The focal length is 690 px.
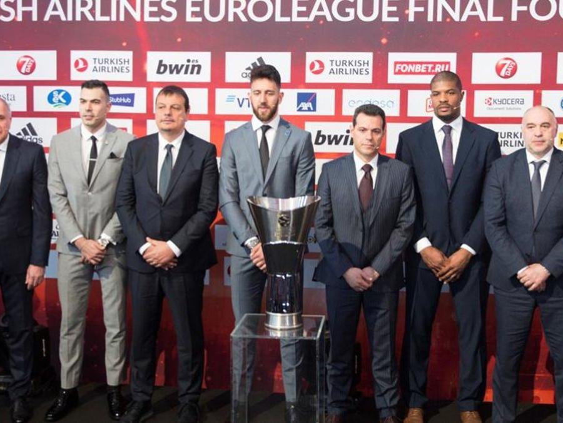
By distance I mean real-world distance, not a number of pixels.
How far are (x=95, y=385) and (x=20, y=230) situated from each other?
50.3 inches

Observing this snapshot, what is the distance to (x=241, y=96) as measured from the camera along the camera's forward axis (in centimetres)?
455

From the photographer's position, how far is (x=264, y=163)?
3.84m

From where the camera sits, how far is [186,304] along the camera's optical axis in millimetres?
3855

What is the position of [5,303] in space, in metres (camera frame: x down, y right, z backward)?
(0.52, -1.54, -3.97)

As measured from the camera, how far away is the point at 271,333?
2.80 meters

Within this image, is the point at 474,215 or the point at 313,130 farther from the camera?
the point at 313,130

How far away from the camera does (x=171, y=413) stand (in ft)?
13.3

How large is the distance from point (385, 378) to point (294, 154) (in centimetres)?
130

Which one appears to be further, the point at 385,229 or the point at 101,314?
the point at 101,314

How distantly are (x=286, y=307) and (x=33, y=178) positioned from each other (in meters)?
1.86

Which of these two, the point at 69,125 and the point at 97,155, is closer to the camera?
the point at 97,155

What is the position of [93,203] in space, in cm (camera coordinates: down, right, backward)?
(-4, -106, -396)

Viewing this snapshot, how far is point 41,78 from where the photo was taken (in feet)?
15.6

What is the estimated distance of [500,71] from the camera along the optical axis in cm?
428

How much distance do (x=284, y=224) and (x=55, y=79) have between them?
2.63 m

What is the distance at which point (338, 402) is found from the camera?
146 inches

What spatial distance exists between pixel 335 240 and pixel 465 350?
96 centimetres

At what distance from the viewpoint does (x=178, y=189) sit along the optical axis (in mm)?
3787

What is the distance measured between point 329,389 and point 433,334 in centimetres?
105

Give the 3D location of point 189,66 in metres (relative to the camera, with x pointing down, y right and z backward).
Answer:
(-0.94, -0.60, -4.57)
